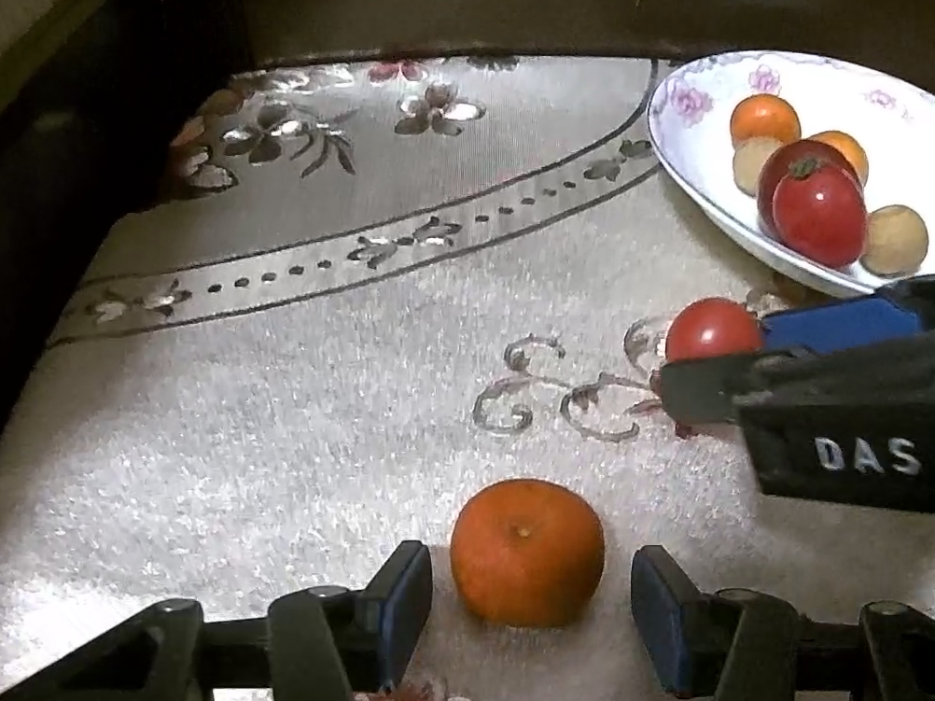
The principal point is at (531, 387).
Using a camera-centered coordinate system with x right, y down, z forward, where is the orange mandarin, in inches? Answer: (0.0, 1.3, 5.6)
